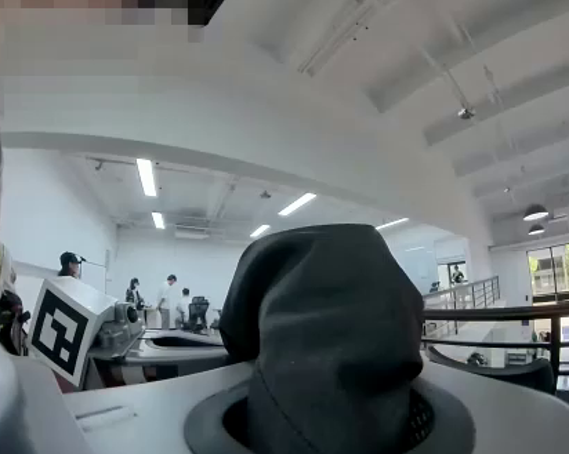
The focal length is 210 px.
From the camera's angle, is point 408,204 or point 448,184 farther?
point 448,184

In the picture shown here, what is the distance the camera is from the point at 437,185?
3230 mm

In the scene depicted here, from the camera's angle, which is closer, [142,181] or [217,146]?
[217,146]

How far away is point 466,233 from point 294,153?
185.22 inches

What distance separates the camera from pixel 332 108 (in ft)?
6.976

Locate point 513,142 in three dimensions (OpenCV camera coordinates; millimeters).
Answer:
(4530, -1927, 2610)

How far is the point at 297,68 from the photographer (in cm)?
196.2

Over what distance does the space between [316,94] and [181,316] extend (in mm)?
5359

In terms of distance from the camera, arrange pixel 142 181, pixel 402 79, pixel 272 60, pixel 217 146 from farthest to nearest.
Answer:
pixel 142 181
pixel 402 79
pixel 272 60
pixel 217 146

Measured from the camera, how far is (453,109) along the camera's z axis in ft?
8.158

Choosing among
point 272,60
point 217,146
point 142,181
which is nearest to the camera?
point 217,146

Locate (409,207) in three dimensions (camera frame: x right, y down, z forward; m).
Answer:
(1.708, -0.298, 2.563)

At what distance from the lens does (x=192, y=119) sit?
1401 millimetres

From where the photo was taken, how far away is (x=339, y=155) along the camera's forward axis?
202.5 cm

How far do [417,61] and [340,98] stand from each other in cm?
111.4

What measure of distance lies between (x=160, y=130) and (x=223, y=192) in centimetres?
369.2

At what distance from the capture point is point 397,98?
2.343m

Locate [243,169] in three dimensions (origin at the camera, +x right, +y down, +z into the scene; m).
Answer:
(-0.316, -0.440, 1.612)

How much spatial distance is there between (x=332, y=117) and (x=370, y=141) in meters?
0.632

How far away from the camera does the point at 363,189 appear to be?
6.963ft

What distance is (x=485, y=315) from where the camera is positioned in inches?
34.05

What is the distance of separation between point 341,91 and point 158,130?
6.774 ft
